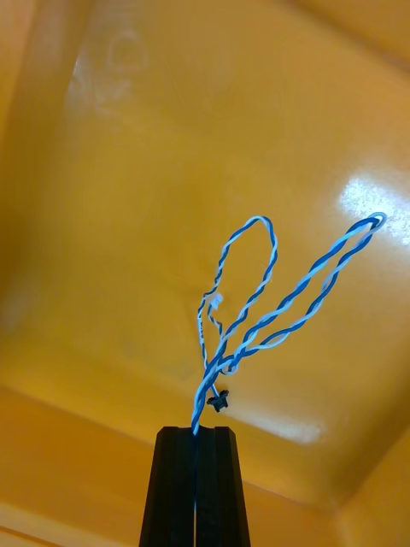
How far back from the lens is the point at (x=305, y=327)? 21 cm
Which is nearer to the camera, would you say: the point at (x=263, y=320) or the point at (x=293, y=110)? The point at (x=293, y=110)
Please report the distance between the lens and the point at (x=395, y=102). 17 cm
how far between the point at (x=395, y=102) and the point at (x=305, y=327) 13 cm
